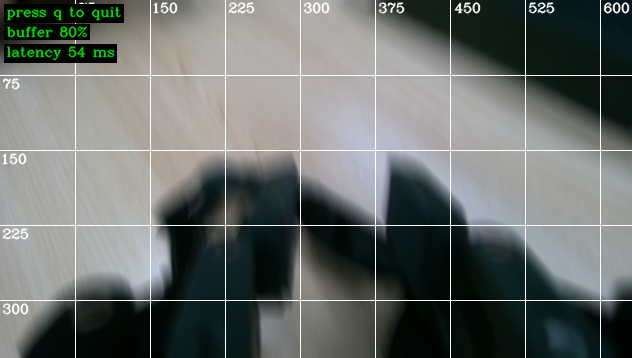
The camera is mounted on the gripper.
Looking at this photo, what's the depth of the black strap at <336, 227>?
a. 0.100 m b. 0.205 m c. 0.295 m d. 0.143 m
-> a
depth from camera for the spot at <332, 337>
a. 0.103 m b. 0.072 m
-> a
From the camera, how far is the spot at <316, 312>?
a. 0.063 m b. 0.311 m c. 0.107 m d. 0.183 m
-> c
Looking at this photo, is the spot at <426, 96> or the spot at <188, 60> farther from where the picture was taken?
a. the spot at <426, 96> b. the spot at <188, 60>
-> b
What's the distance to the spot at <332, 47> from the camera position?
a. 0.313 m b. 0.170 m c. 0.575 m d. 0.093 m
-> b
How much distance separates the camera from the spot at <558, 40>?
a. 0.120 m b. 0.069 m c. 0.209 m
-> a
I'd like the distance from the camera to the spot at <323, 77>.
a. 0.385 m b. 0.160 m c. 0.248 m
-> b
